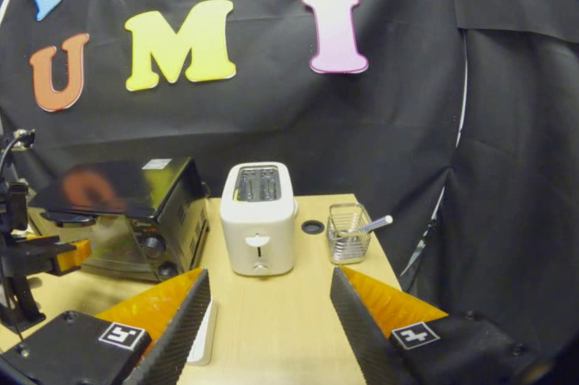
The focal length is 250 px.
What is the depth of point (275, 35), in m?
0.605
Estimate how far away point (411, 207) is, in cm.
80.4
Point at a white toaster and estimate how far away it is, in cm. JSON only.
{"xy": [259, 220], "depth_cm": 36.6}
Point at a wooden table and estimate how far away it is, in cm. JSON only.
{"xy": [275, 342], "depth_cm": 29.1}
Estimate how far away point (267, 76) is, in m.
0.656
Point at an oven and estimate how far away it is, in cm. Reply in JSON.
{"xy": [125, 216], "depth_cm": 31.8}
